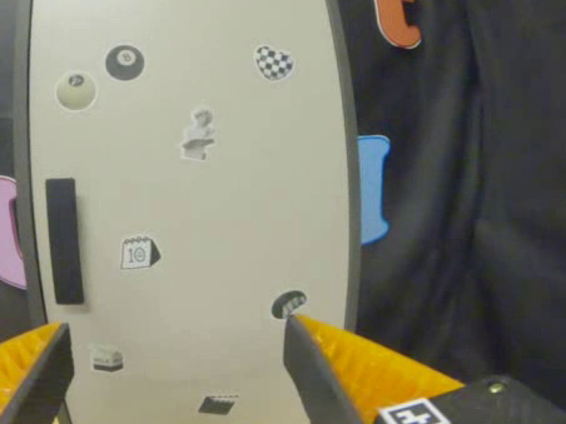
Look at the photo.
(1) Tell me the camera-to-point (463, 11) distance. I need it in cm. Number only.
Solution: 104.2
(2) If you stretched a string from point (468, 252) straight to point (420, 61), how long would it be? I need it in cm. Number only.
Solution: 63.0
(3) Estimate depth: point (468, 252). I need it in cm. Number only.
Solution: 113.5
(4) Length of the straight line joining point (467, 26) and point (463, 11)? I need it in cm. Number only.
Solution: 6.1
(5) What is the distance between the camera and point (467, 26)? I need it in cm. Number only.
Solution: 104.4
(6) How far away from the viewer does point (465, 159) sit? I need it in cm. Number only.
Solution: 108.2
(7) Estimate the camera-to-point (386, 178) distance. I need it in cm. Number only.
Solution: 104.0
